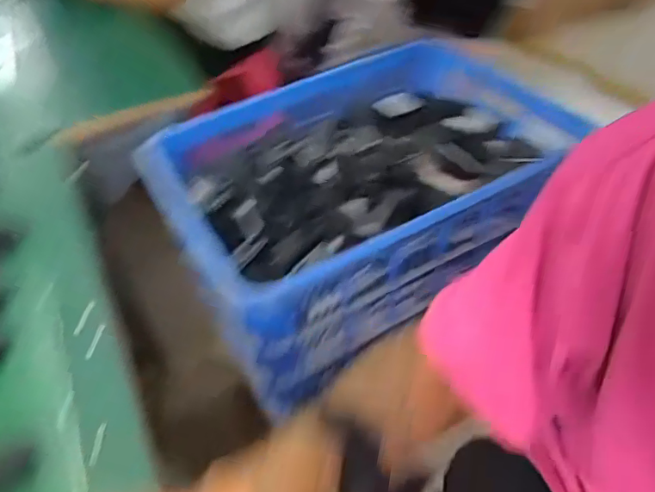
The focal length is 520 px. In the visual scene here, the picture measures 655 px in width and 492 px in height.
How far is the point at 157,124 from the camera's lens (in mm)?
823

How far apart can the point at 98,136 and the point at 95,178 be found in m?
0.067

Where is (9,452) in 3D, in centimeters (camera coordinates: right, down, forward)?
(-26.4, 17.2, 42.6)

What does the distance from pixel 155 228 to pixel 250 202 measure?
30.4 cm

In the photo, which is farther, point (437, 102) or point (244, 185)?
point (437, 102)

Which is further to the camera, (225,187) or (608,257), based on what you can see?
(225,187)

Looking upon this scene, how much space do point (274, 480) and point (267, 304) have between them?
33.6 cm

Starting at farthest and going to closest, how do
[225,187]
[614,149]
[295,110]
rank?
[295,110] > [225,187] > [614,149]

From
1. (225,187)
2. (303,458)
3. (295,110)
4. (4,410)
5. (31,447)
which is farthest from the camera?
(295,110)

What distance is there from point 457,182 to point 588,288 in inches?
19.70

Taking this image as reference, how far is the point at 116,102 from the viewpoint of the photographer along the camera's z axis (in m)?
1.453

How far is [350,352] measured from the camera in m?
0.755

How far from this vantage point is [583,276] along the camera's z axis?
28.8 centimetres

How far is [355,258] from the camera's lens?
2.095 ft

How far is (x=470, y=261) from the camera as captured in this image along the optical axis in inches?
30.73

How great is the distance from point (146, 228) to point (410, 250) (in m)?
0.537

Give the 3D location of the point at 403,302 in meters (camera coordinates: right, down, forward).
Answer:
(0.114, 0.085, 0.778)

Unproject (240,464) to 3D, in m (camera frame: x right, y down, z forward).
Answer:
(-0.053, 0.134, 0.315)

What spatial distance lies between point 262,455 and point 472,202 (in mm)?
457

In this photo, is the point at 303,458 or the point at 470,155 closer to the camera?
the point at 303,458

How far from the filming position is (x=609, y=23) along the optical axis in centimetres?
216.8

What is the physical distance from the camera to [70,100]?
1.431 metres

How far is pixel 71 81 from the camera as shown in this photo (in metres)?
1.381
